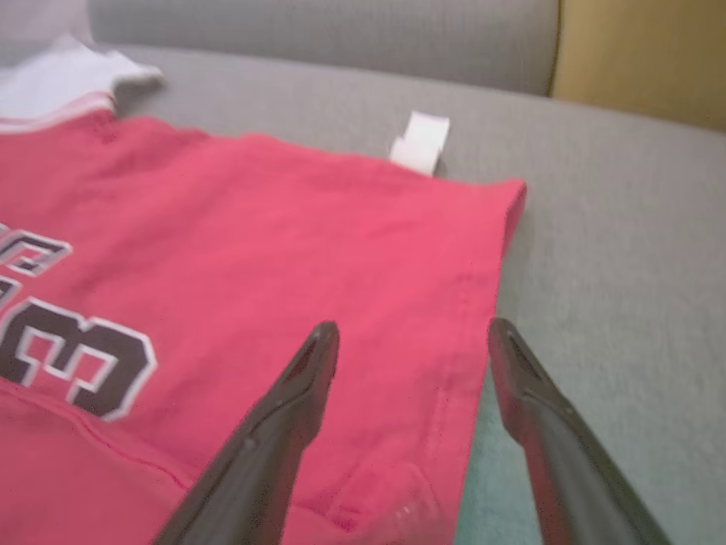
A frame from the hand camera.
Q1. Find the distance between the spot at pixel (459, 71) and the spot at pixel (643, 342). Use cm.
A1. Approximately 33.8cm.

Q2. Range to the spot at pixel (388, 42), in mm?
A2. It's roughly 397mm from the lens.

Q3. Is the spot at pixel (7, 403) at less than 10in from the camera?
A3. yes

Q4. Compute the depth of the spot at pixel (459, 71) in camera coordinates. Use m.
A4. The depth is 0.396m.

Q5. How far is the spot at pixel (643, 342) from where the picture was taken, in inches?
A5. Close to 6.4in.

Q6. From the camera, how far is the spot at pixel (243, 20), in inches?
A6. I'd estimate 16.8in.

